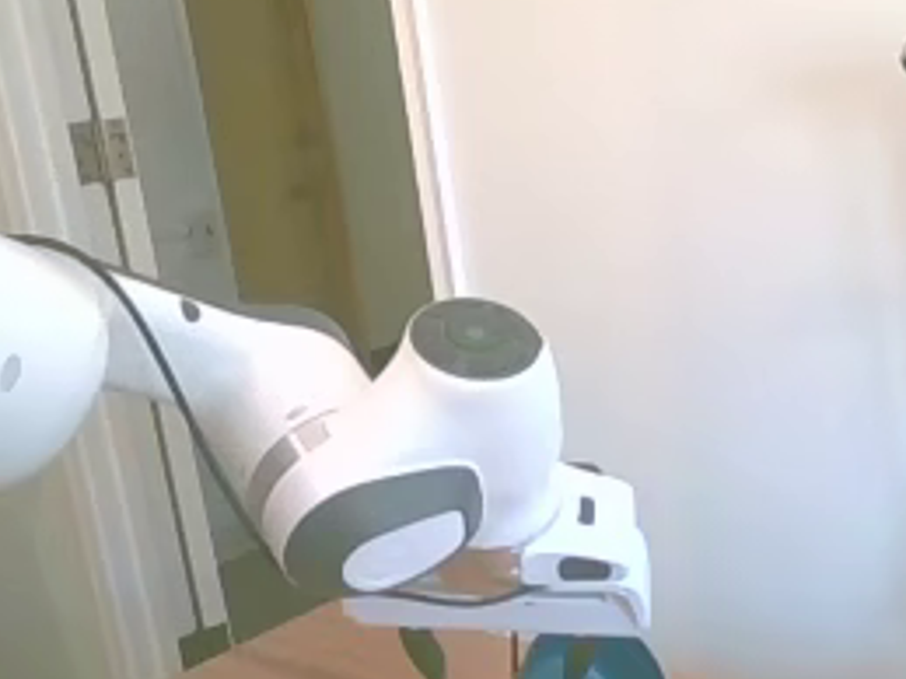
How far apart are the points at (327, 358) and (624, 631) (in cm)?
26.6
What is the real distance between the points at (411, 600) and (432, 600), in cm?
1.3
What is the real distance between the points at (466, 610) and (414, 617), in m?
0.036
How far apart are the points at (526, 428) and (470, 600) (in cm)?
18.0
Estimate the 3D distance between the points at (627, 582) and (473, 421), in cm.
17.7
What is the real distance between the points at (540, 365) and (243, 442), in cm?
16.3
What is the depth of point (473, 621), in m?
0.881
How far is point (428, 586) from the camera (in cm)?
86.1
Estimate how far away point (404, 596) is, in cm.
86.8
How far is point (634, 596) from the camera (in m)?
0.838
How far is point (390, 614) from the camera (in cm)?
88.2
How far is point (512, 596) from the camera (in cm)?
85.9
